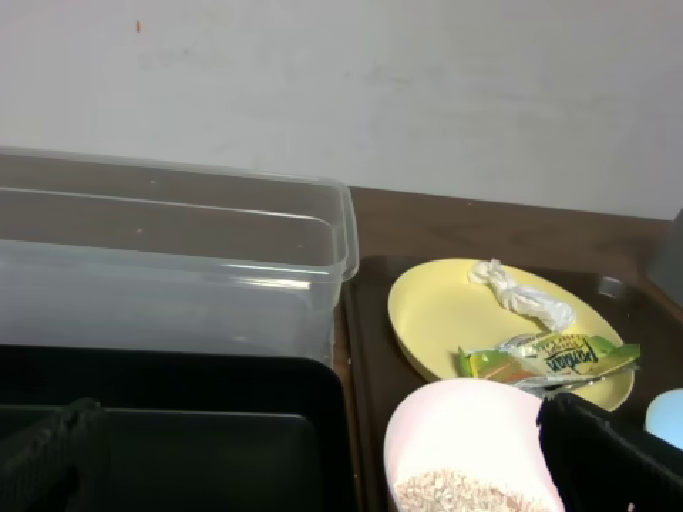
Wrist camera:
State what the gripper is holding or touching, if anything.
Nothing can be seen held between the dark gripper parts, though the right one overlaps the edge of the pink bowl in view, so contact there can't be ruled out.

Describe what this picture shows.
A clear plastic container and a black bin sit on the left of a dark brown surface, beside a dark tray holding a yellow plate with a crumpled white scrap and a green wrapper, a pale pink bowl of pale grains, and part of a light blue item, with dark gripper parts at the lower edges.

Is the distance from the camera to the spot at pixel (37, 381) greater than the distance to the crumpled white scrap seen at (517, 296)? Answer yes or no.
no

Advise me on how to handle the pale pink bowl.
Grip it gently by the rim and keep it level so the loose grains inside don't spill.

